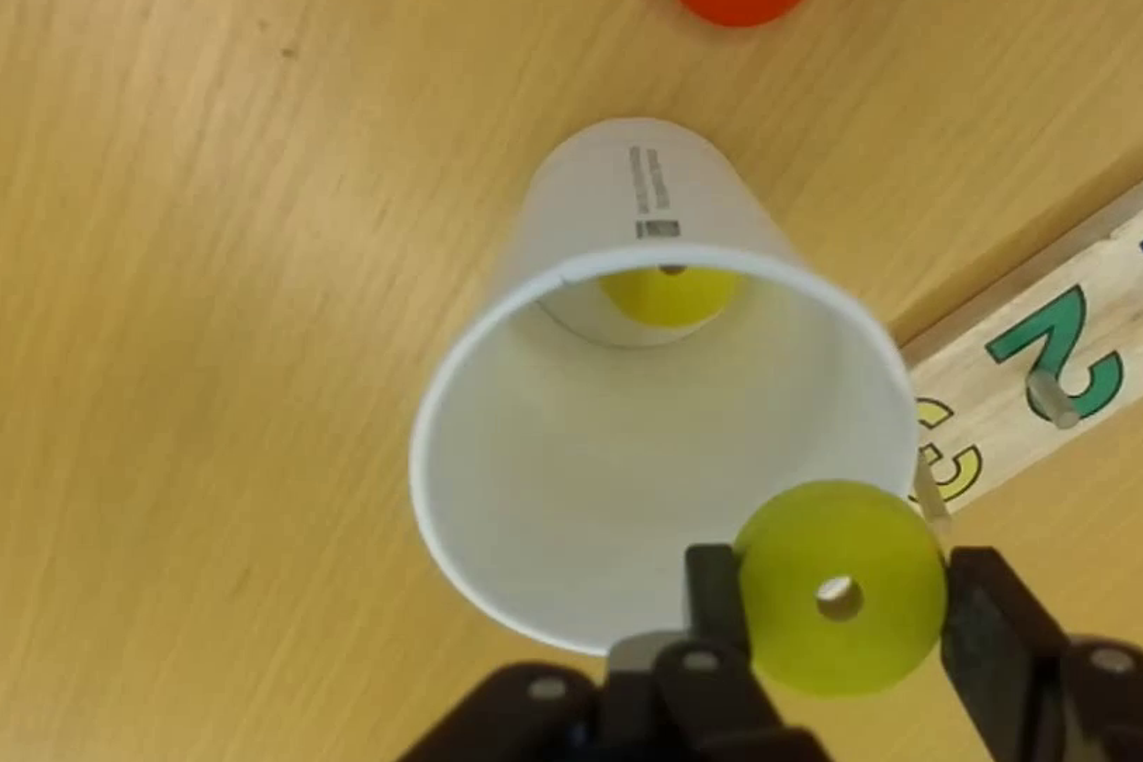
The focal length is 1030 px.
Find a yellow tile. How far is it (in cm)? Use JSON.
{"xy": [842, 650], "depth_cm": 16.6}
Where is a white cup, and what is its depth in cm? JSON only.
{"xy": [613, 468], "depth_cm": 23.8}
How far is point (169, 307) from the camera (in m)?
0.27
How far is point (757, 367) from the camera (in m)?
0.24
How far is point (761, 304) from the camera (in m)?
0.25
